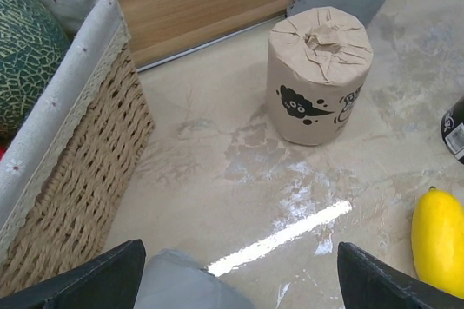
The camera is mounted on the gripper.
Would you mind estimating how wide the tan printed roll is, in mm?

Approx. 100 mm

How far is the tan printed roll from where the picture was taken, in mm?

Approx. 336 mm

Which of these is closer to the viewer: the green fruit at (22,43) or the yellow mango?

The green fruit

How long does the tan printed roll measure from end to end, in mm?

Approx. 147 mm

